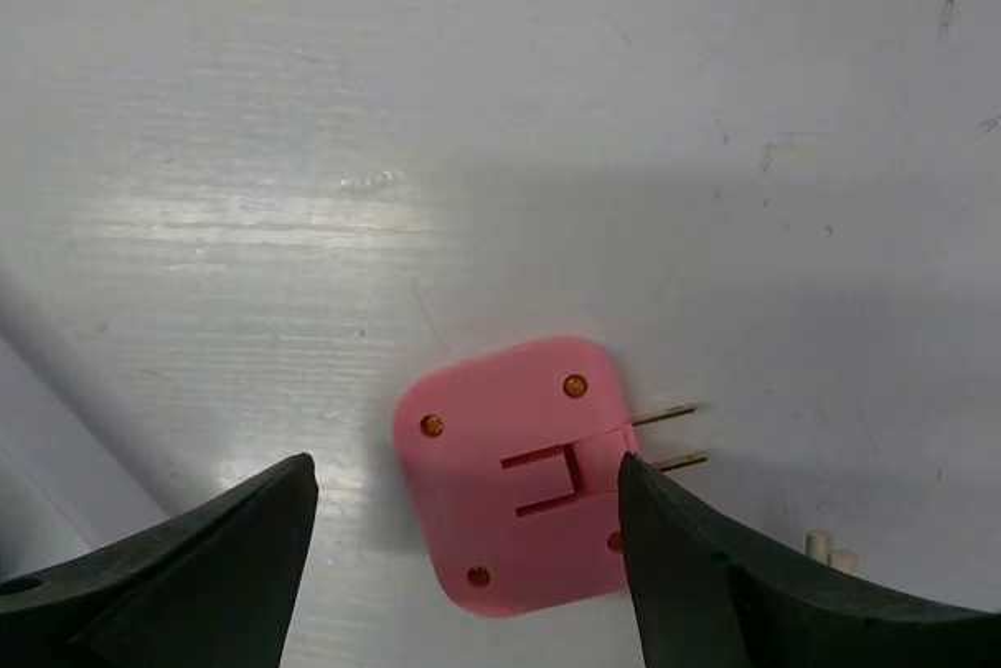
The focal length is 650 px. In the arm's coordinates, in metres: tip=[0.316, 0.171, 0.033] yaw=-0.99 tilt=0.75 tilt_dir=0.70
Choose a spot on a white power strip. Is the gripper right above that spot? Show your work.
White power strip: pixel (42, 495)
Going straight down, the gripper lands at: (468, 463)
Gap right in the picture ≈ -0.100 m
Gap up in the picture ≈ -0.007 m
Picture right, in the arm's axes = (cos(yaw), sin(yaw)) = (cos(-0.99), sin(-0.99)) = (0.549, -0.836)
Picture up, in the arm's axes = (-sin(yaw), cos(yaw)) = (0.836, 0.549)
Move = gap right * picture right + gap up * picture up = -0.100 * (0.549, -0.836) + (-0.007) * (0.836, 0.549) = (-0.061, 0.080) m
New position = tip + move = (0.316, 0.171) + (-0.061, 0.080) = (0.255, 0.251) m
Distance to move = sqrt((-0.061)^2 + 0.080^2) = 0.101 m
Lined up (within 0.02 m)? 0.101 >= 0.02, so no
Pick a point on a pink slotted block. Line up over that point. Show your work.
Pink slotted block: pixel (512, 487)
Going straight down, the gripper lands at: (468, 463)
Gap right in the picture ≈ 0.011 m
Gap up in the picture ≈ -0.006 m
Picture right, in the arm's axes = (cos(yaw), sin(yaw)) = (cos(-0.99), sin(-0.99)) = (0.549, -0.836)
Picture up, in the arm's axes = (-sin(yaw), cos(yaw)) = (0.836, 0.549)
Move = gap right * picture right + gap up * picture up = 0.011 * (0.549, -0.836) + (-0.006) * (0.836, 0.549) = (0.001, -0.012) m
New position = tip + move = (0.316, 0.171) + (0.001, -0.012) = (0.317, 0.159) m
Distance to move = sqrt(0.001^2 + (-0.012)^2) = 0.012 m
Already lined up (within 0.02 m)? 0.012 < 0.02, so yes
